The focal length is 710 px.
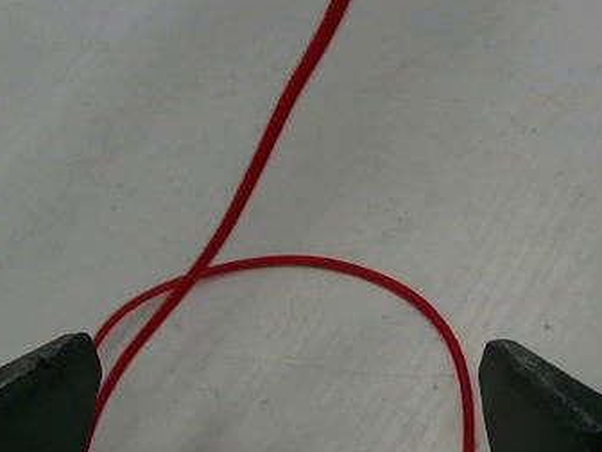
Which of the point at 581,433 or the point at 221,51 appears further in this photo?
the point at 221,51

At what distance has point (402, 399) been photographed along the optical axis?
0.19m

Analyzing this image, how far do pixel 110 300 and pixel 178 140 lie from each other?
0.201 ft

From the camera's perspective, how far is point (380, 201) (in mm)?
223

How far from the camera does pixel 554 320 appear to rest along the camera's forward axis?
0.19 metres

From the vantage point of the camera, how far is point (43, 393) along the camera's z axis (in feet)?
0.40

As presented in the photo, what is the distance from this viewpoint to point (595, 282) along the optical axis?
196 millimetres

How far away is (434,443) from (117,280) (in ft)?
0.38

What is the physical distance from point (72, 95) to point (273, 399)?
0.476 ft

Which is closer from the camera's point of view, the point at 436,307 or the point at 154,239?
the point at 436,307

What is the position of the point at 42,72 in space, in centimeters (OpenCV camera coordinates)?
(-10.2, -6.0, 28.2)

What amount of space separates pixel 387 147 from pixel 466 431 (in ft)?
0.31

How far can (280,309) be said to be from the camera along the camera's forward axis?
21.5cm

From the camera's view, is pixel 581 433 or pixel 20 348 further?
pixel 20 348

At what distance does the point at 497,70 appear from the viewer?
23.3cm

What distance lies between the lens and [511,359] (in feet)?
0.42

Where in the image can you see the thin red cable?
(271, 140)

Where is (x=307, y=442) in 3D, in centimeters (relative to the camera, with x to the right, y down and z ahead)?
(0.2, 6.1, 19.6)
